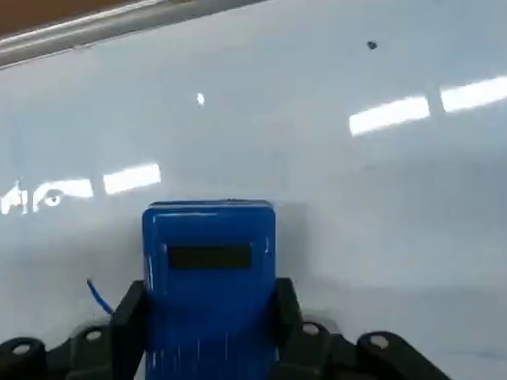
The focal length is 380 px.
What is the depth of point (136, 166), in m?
0.18
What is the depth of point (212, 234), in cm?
13.3
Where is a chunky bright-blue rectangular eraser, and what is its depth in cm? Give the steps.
Position in the image: (209, 250)
Opposite edges: (148, 295), (270, 295)
Size in the image = 270 - 148 = 122 px
Real size: about 4.4 cm
Depth = focal length * real size / size in the image = 380 * 4.4 / 122 = 13.7 cm
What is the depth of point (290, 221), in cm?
17.0
